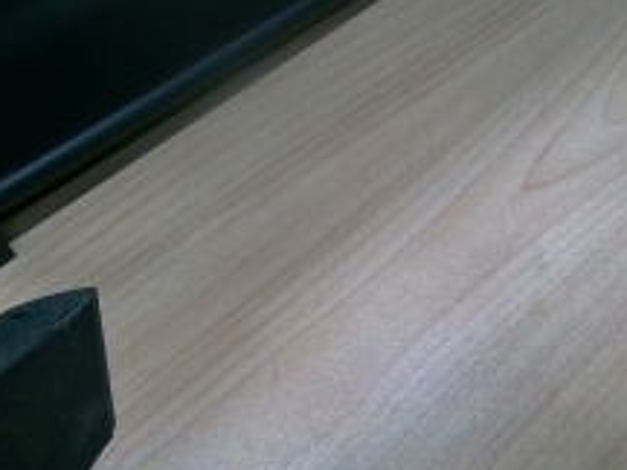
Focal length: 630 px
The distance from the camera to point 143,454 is 0.14 metres.
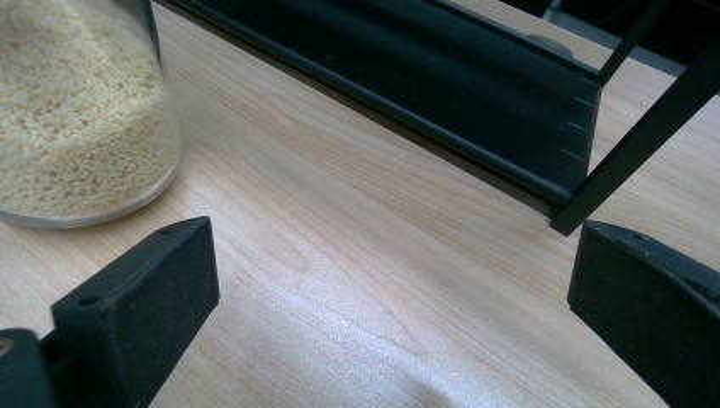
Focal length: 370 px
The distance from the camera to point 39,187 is 0.14 metres.
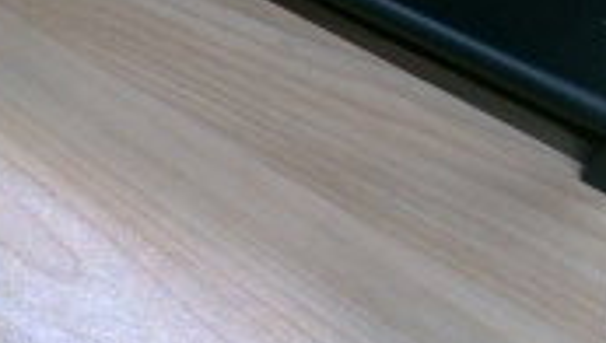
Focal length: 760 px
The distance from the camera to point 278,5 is 0.25 metres.
